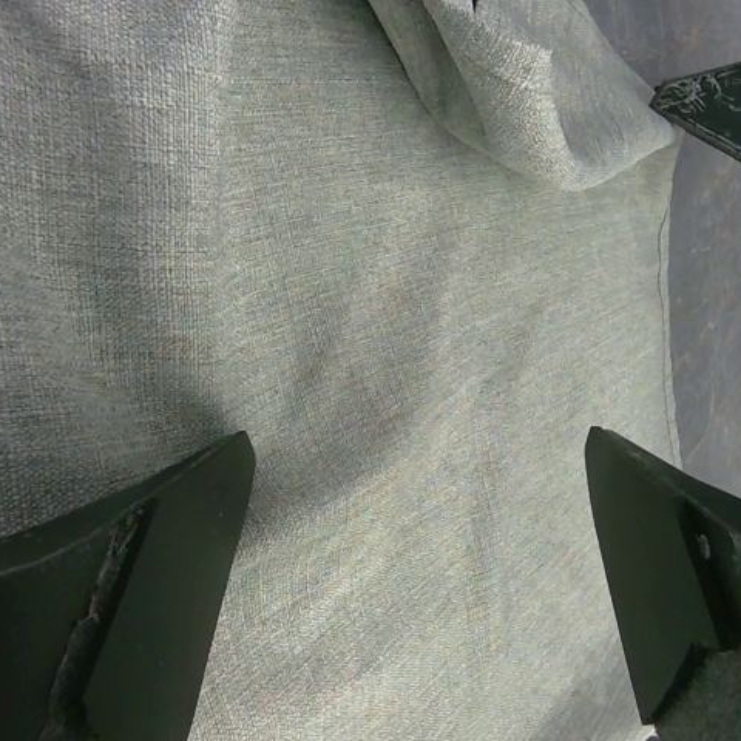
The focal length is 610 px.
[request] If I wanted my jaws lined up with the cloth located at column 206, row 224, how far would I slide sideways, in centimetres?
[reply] 5.0 cm to the left
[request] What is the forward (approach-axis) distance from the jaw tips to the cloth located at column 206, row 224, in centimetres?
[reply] 3.9 cm
